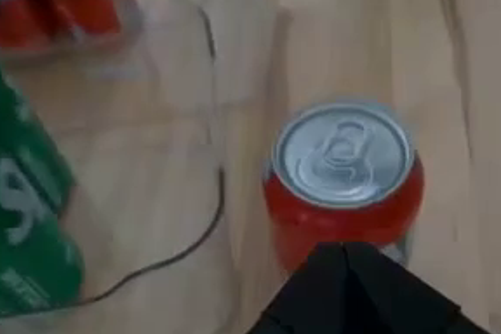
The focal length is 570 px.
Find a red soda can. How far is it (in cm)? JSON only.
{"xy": [345, 183], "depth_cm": 20.7}
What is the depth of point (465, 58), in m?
0.416
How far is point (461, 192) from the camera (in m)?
0.345
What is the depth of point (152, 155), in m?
0.385
